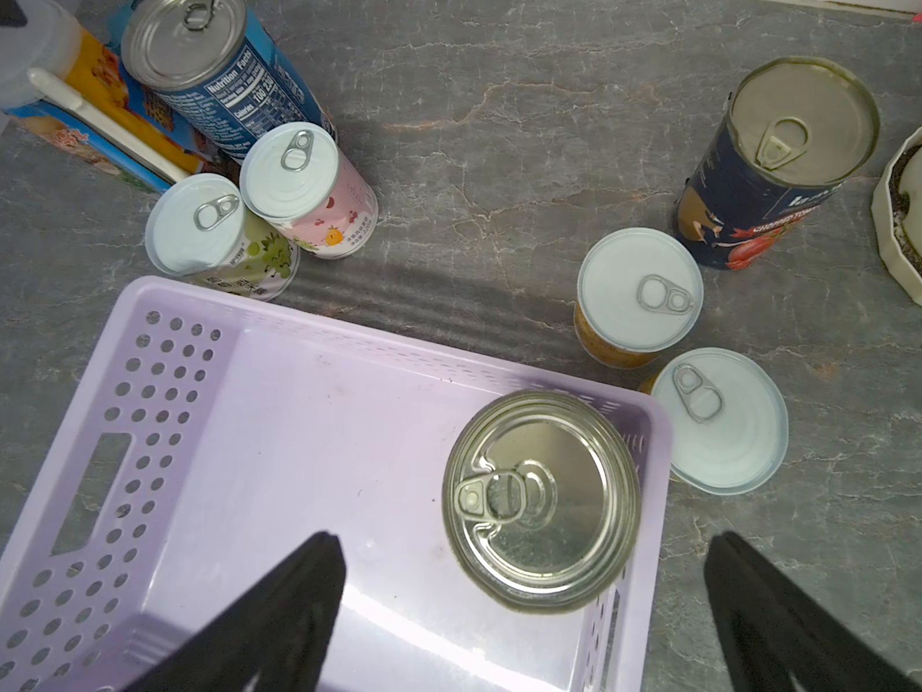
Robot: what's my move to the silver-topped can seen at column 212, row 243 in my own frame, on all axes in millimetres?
213 mm left, then 23 mm up, then 200 mm forward
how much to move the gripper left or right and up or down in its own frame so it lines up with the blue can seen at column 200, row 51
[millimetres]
202 mm left, then 129 mm up
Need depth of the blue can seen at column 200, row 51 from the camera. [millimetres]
242 mm
